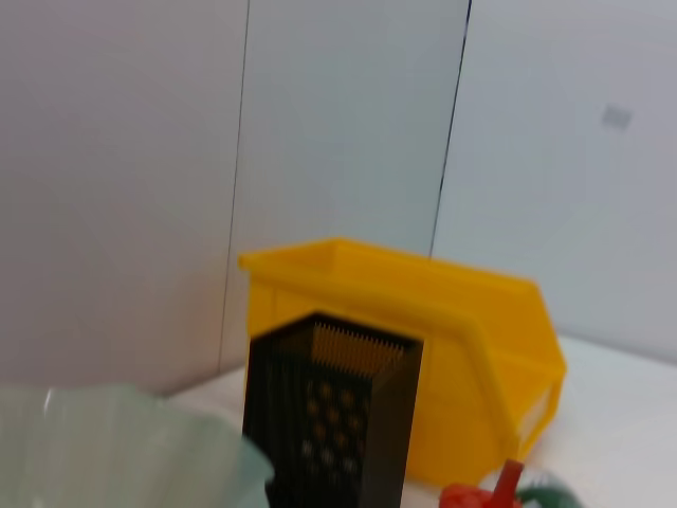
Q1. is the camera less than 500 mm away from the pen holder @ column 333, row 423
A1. yep

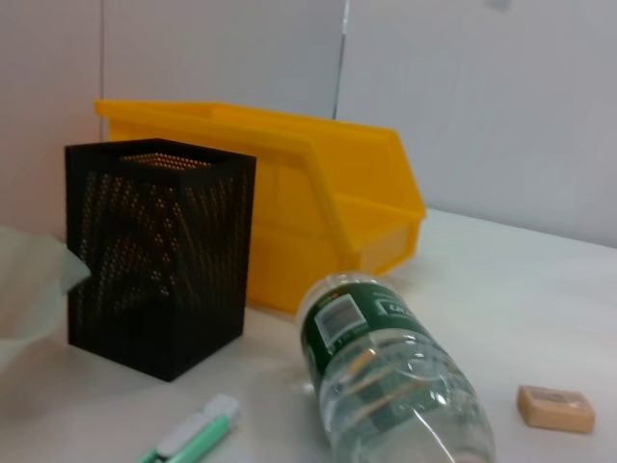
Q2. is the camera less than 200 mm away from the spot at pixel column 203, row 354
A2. nope

